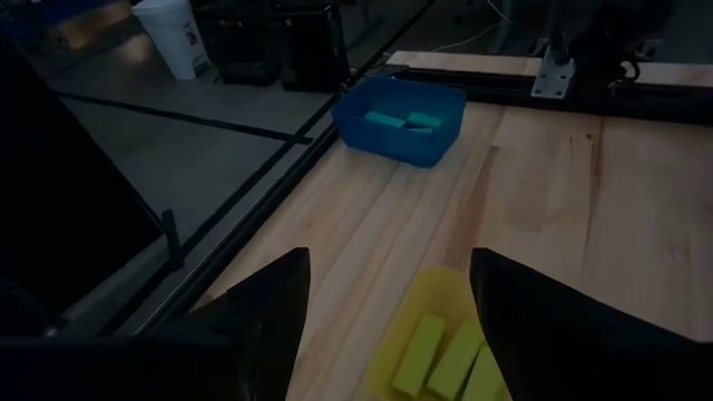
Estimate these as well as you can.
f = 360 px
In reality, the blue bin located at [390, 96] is 7.7 inches wide.
